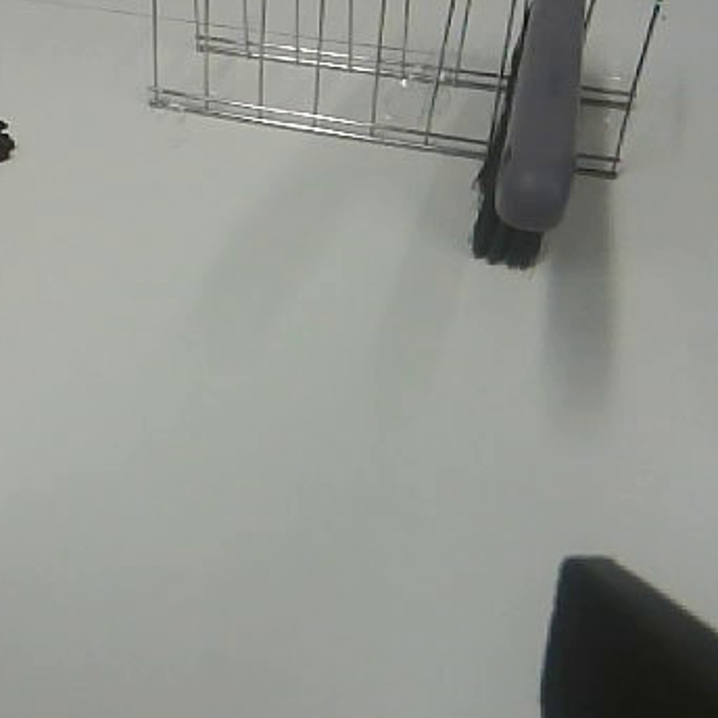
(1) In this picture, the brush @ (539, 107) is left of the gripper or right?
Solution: right
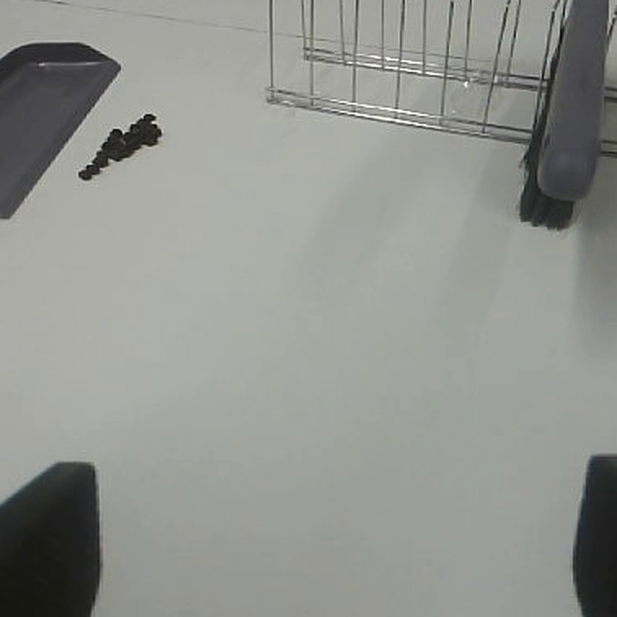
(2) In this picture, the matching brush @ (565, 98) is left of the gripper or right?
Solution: right
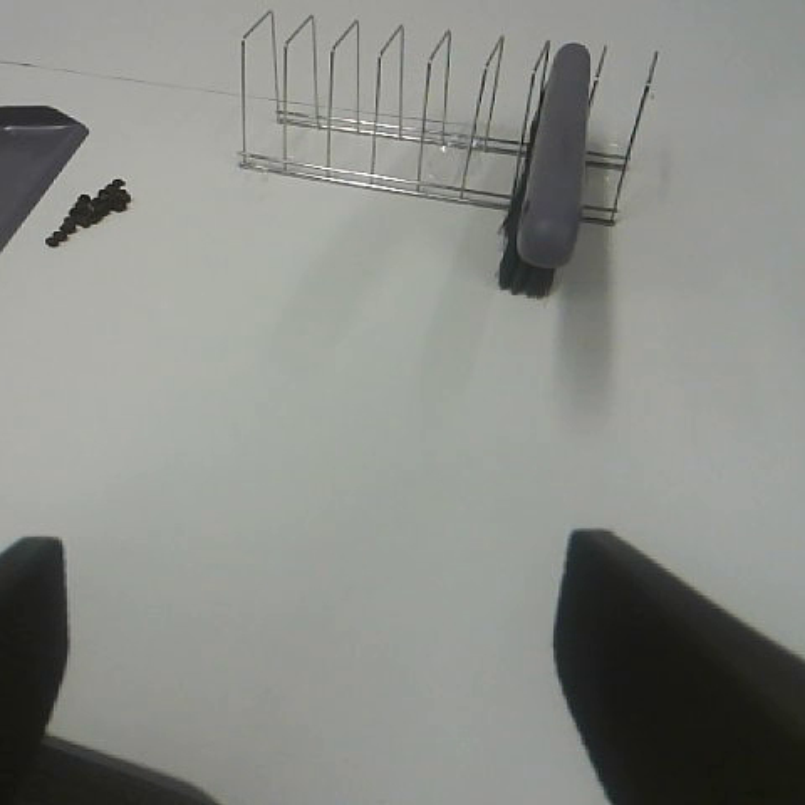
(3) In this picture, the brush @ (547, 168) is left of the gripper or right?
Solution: right
